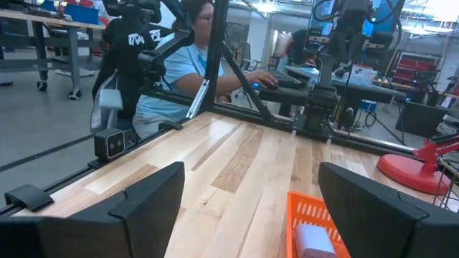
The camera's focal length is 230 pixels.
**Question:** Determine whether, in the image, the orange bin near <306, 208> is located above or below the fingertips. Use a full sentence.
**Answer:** The orange bin near <306, 208> appears below the fingertips in the image.

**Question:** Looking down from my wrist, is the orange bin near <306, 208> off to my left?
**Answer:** no

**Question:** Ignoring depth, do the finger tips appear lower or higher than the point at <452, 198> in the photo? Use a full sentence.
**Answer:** In the photo, the finger tips appear higher than the point at <452, 198>.

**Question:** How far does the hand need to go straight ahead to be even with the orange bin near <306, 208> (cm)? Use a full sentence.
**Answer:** Along the tool axis, the orange bin near <306, 208> sits beyond the tool tip by 16.6 cm.

